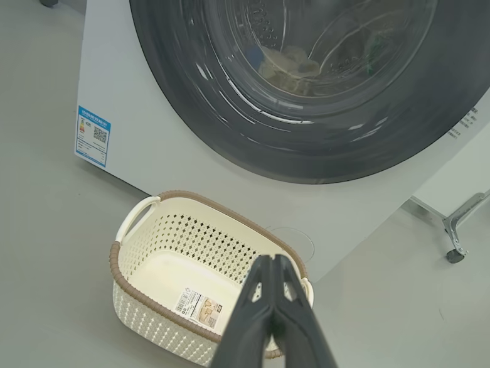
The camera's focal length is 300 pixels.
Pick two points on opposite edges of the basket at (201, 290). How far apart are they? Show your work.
Physical size ~ 24.0 cm
Opposite edges: (169, 350), (242, 217)
Size in pixels = sqrt((242 - 169)**2 + (350 - 217)**2) = 152 px
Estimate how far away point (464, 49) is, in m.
0.344
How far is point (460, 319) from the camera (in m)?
0.933
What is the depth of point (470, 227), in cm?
155.4
